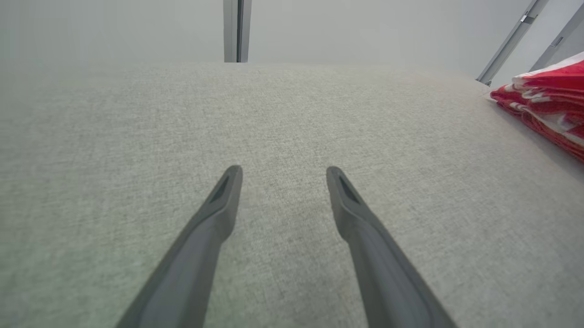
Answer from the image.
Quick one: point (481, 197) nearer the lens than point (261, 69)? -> Yes.
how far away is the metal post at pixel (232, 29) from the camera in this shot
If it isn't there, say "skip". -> 51.6 cm.
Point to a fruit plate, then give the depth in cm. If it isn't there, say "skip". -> skip
